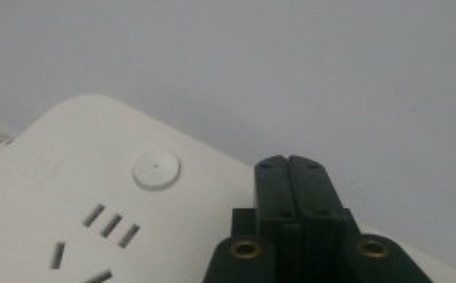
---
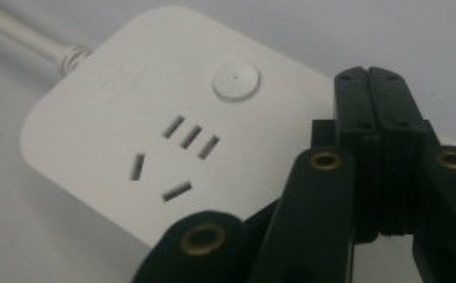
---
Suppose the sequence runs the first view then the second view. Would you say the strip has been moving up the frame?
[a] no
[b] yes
b
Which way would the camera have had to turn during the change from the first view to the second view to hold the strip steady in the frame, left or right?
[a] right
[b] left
a
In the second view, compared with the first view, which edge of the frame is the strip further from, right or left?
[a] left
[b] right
a
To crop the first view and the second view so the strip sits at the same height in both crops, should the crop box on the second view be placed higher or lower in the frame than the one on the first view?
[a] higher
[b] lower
a
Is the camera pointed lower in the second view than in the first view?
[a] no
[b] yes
b
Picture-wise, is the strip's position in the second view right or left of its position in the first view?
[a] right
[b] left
a
